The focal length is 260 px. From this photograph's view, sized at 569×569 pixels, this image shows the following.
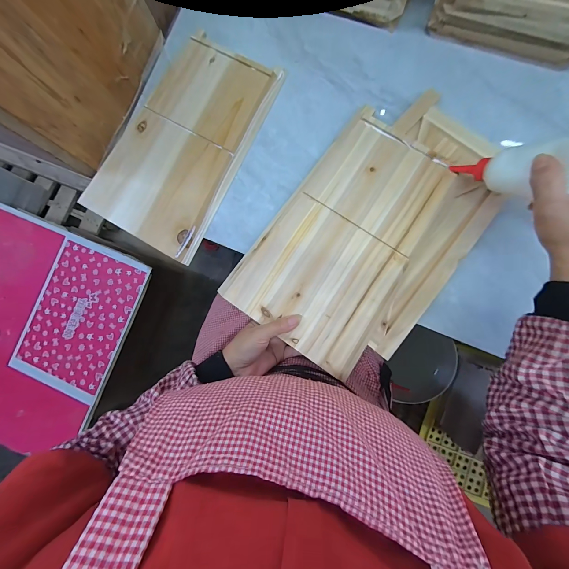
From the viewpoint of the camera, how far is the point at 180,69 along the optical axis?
18.17 inches

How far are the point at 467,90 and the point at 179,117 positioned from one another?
1.582 feet

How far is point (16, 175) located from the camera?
105.1cm

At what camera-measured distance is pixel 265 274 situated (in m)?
0.394

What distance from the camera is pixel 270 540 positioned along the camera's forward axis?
0.142m

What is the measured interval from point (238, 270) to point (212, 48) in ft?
1.302

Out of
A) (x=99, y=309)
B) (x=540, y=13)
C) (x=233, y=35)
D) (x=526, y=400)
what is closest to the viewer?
(x=526, y=400)

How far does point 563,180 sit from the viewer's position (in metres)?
0.252

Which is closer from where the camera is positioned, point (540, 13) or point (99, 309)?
point (540, 13)

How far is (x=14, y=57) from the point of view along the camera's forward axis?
1.030ft

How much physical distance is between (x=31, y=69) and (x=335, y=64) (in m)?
0.446

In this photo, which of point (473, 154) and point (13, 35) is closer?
point (13, 35)

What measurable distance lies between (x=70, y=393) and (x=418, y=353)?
0.998 metres

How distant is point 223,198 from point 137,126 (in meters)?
0.196

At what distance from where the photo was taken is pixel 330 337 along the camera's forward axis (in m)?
0.377

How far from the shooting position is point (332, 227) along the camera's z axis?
39.3 cm

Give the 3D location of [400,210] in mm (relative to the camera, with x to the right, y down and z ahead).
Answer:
(172, -110, 386)

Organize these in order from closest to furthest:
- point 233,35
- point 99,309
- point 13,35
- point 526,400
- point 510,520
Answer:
1. point 510,520
2. point 526,400
3. point 13,35
4. point 233,35
5. point 99,309

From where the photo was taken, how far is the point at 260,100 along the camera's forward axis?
44.1cm

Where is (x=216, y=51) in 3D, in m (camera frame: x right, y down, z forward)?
(-0.119, -0.406, 0.453)

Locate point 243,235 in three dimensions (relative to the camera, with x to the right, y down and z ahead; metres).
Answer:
(-0.069, -0.083, 0.441)

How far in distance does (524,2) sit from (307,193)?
1.211 feet

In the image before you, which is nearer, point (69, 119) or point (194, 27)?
point (69, 119)
